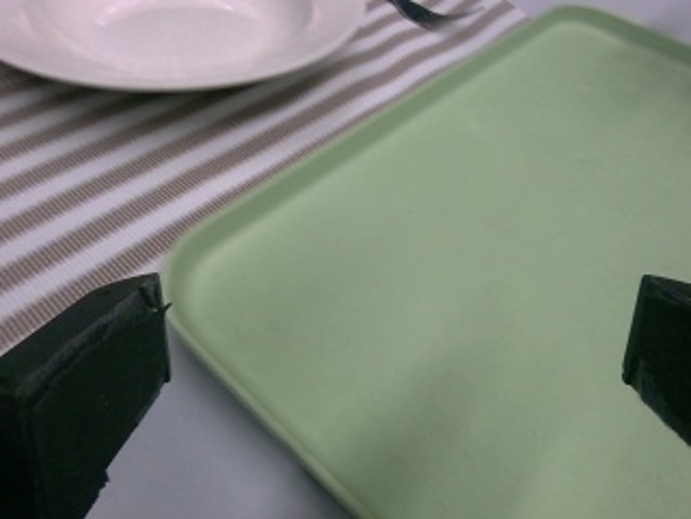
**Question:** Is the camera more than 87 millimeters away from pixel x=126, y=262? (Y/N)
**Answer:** Y

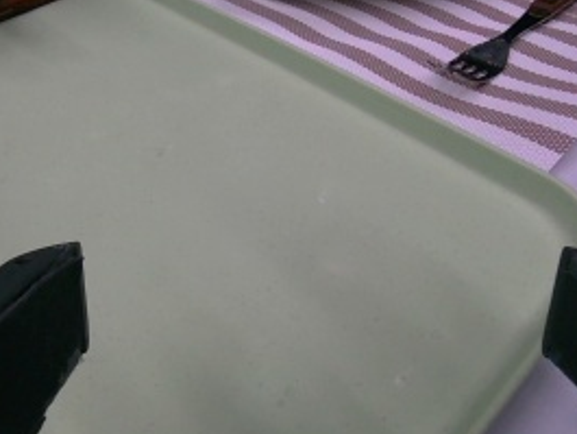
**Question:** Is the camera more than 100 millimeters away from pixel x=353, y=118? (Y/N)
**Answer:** Y

